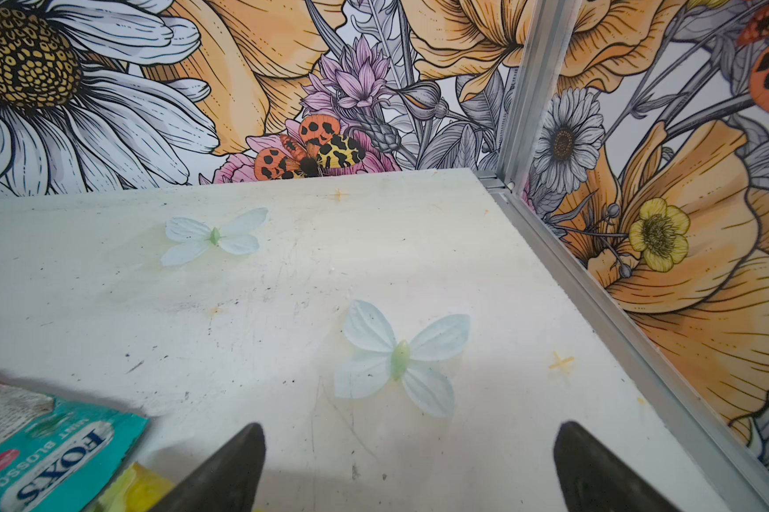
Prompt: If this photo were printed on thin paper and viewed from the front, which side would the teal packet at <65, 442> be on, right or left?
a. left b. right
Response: a.

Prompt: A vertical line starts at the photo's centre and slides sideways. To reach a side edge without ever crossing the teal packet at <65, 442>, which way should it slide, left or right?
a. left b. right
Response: b.

